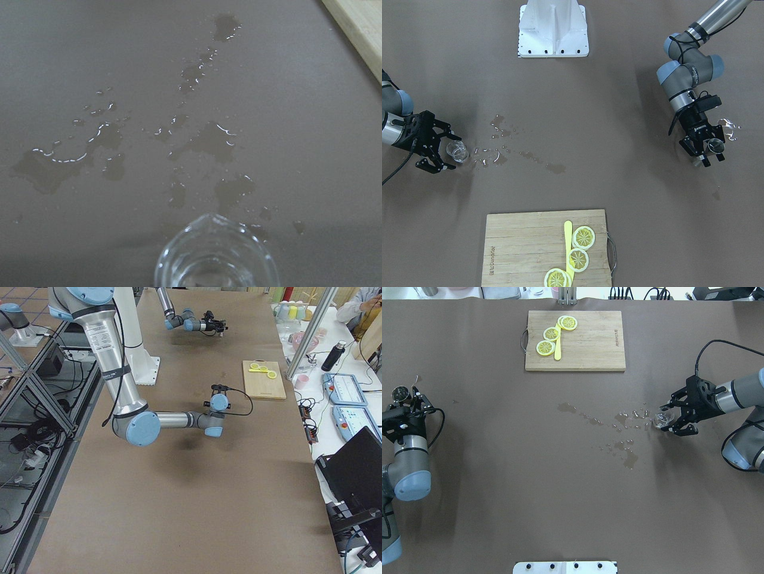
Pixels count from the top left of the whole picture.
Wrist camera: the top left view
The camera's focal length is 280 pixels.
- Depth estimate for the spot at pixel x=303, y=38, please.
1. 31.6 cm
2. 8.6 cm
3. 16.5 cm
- 1. 31.6 cm
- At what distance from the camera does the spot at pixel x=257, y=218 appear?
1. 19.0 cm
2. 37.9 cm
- 1. 19.0 cm
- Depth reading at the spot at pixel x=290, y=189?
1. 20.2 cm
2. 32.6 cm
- 1. 20.2 cm
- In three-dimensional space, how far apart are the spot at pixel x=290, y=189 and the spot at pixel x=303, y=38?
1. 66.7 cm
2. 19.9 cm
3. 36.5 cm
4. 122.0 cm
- 2. 19.9 cm
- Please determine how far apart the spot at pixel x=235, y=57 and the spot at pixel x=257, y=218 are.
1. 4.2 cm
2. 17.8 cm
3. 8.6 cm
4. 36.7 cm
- 2. 17.8 cm
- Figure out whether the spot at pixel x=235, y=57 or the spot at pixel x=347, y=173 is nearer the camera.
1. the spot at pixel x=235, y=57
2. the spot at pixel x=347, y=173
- 2. the spot at pixel x=347, y=173
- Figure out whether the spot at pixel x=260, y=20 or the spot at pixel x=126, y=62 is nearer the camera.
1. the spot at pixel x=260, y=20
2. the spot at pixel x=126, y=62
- 2. the spot at pixel x=126, y=62
